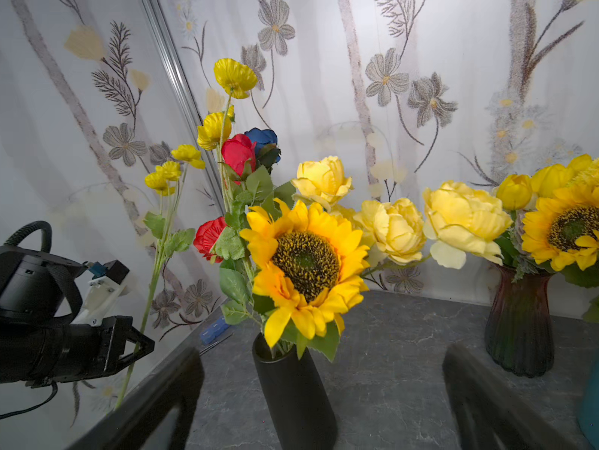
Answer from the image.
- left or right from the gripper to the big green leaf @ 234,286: left
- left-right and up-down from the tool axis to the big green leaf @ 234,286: left 13 cm and down 18 cm
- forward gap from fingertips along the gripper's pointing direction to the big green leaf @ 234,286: 25 cm
